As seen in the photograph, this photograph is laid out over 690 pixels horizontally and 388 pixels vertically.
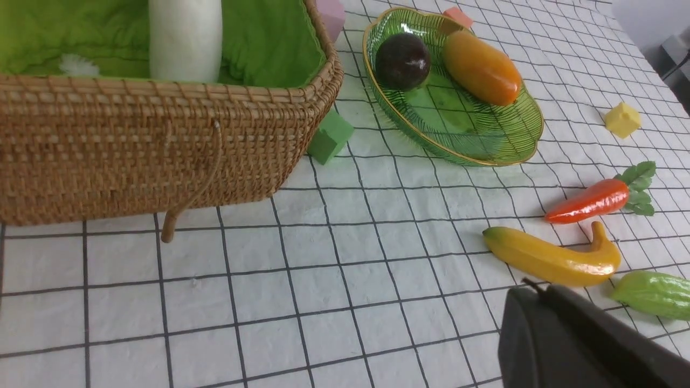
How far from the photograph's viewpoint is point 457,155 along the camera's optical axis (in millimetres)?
519

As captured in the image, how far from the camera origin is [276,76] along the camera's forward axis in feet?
1.429

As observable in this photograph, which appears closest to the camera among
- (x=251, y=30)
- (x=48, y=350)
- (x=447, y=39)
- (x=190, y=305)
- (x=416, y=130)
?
(x=48, y=350)

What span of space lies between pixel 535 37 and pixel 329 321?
26.79 inches

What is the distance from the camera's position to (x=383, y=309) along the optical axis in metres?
0.416

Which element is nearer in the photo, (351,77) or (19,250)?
(19,250)

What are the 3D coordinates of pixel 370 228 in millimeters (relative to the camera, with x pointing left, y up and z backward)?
(-22, -27, -460)

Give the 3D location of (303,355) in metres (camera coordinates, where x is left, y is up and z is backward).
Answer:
(0.033, -0.117, -0.366)

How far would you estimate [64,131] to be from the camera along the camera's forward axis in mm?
275

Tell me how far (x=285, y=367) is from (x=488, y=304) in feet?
0.694

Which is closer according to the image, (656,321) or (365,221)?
(365,221)

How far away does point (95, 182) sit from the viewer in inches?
12.60

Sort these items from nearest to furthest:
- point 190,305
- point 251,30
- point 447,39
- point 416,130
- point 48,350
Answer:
point 48,350 < point 190,305 < point 251,30 < point 416,130 < point 447,39

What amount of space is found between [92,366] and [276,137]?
0.189m

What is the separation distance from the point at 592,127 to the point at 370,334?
54.7 cm

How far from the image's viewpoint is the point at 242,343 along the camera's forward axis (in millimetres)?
353

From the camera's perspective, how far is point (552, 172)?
632 mm

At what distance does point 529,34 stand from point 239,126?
0.686 meters

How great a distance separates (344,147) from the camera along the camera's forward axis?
0.504 meters

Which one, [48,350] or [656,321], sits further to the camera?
[656,321]

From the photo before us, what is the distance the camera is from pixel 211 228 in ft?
1.288

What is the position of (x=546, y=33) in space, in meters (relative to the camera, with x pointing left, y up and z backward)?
(-0.357, 0.298, -0.876)

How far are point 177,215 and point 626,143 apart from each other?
0.705 m
